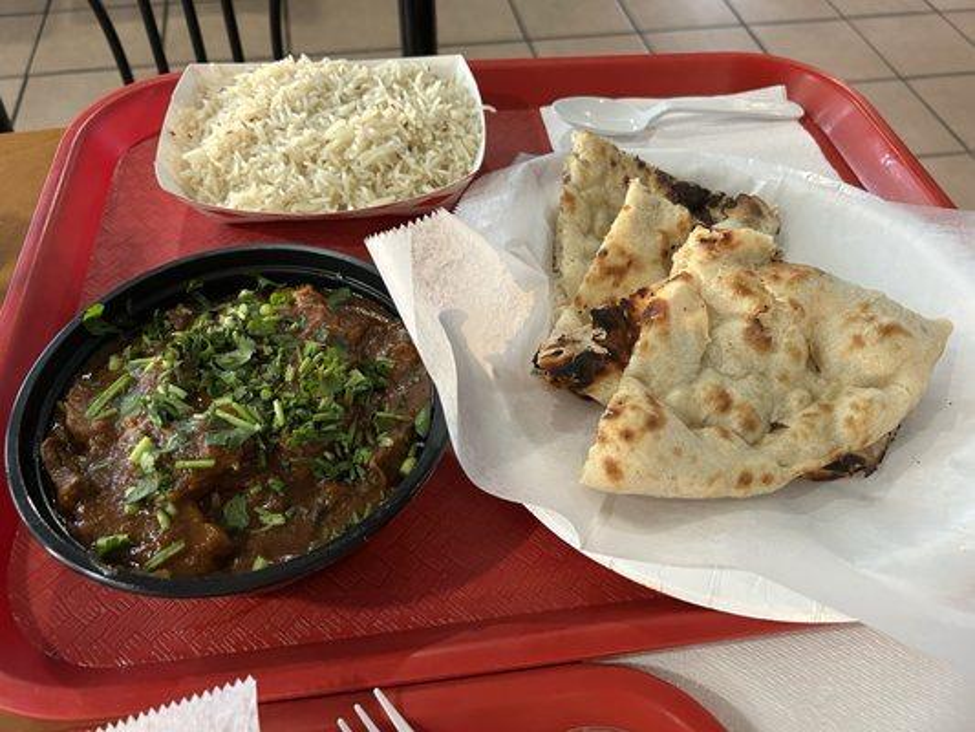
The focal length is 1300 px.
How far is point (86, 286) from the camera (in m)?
0.65
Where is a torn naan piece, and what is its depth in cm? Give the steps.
Pixel: (758, 376)
Endpoints: (597, 434), (944, 321)
Size in the image = √((944 - 597)² + (434 - 321)²) = 365 px
True size ≈ 15.1 cm
Distance from the camera = focal length · true size / size in the image = 1300 · 15.1 / 365 = 53.8 cm
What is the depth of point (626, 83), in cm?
77.1
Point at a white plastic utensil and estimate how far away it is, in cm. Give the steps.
Pixel: (642, 118)
Endpoints: (558, 114), (802, 108)
Size in the image = √((802 - 558)² + (114 - 108)²) = 244 px
True size ≈ 13.5 cm
Distance from the camera = focal length · true size / size in the image = 1300 · 13.5 / 244 = 71.9 cm
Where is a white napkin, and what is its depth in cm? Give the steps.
Pixel: (717, 134)
Endpoints: (542, 119), (816, 145)
Size in the image = √((816 - 542)² + (145 - 119)²) = 275 px
True size ≈ 15.3 cm
Distance from the camera = focal length · true size / size in the image = 1300 · 15.3 / 275 = 72.3 cm
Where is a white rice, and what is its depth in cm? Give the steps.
Pixel: (326, 138)
Endpoints: (180, 149), (480, 127)
Size in the image = √((480 - 180)² + (149 - 127)²) = 301 px
True size ≈ 15.9 cm
Distance from the camera = focal length · true size / size in the image = 1300 · 15.9 / 301 = 68.7 cm
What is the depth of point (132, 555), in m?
0.52
